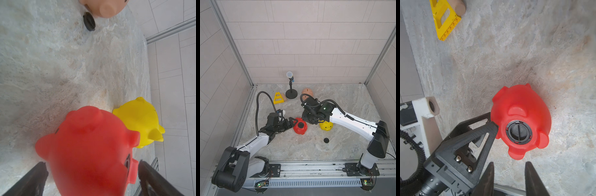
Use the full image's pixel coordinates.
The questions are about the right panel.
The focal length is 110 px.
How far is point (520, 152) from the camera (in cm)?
18.8
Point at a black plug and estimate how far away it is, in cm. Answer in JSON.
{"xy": [518, 132], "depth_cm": 18.0}
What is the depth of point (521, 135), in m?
0.181
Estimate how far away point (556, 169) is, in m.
0.264
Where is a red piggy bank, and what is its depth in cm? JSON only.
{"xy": [524, 105], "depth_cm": 16.3}
